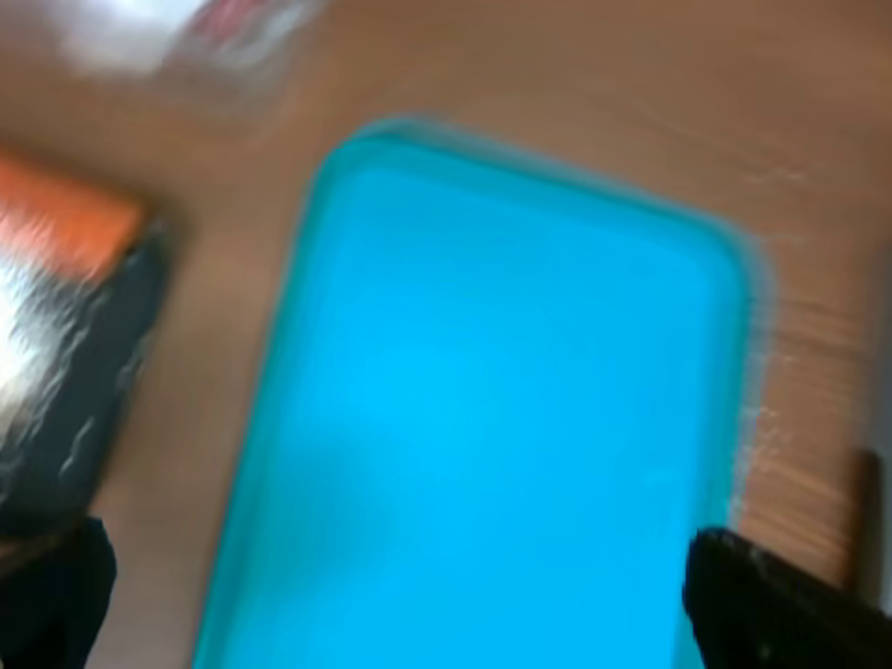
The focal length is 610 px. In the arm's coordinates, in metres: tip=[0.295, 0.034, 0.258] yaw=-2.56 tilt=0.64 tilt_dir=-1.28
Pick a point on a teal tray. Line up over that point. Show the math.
Teal tray: at (484, 480)
Going straight down, the gripper lands at: (302, 463)
Error right in the picture ≈ 0.110 m
Error up in the picture ≈ -0.010 m
Picture right, in the arm's axes = (cos(yaw), sin(yaw)) = (cos(-2.56), sin(-2.56)) = (-0.836, -0.549)
Picture up, in the arm's axes = (-sin(yaw), cos(yaw)) = (0.549, -0.836)
Move = error right × picture right + error up × picture up = 0.110 × (-0.836, -0.549) + (-0.010) × (0.549, -0.836) = (-0.097, -0.052) m
New position = tip + move = (0.295, 0.034) + (-0.097, -0.052) = (0.198, -0.018) m
Length of the move = √((-0.097)² + (-0.052)²) = 0.110 m
Lined up before the move (within 0.02 m)? 0.110 ≥ 0.02, so no
